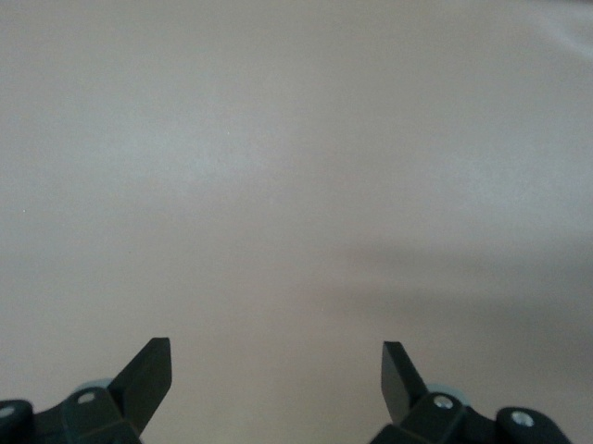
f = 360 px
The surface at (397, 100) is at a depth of 0.608 metres.
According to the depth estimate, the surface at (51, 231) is 0.624 metres from the camera.
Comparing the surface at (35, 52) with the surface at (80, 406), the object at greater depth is the surface at (35, 52).
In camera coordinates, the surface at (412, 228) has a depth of 0.623 metres.
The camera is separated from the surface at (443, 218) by 0.622 metres.
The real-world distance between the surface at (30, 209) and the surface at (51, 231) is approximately 0.053 metres.
